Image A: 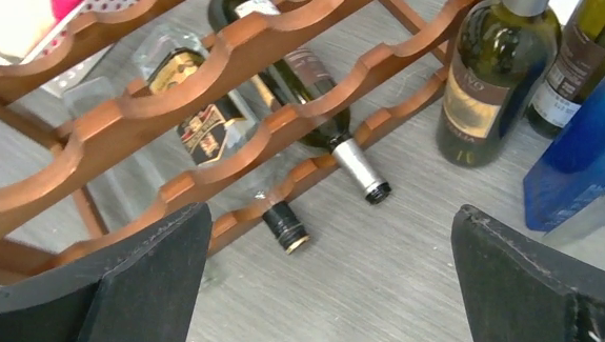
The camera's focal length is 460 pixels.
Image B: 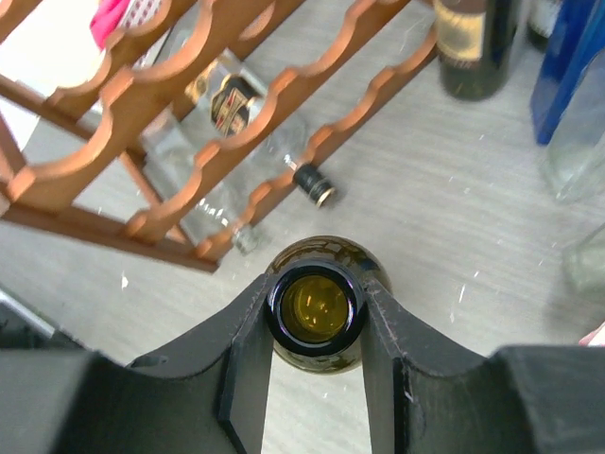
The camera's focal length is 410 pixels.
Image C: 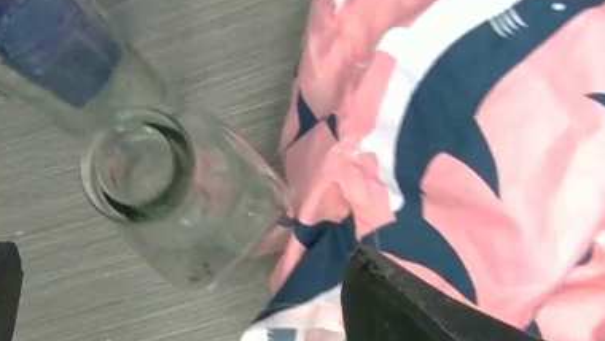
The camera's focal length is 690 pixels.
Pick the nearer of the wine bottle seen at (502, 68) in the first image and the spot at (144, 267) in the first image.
the spot at (144, 267) in the first image

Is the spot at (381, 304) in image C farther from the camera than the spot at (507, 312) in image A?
yes

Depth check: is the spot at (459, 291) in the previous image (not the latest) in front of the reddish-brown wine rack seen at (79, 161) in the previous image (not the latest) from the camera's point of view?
no

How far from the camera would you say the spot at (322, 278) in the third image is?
29.9 cm

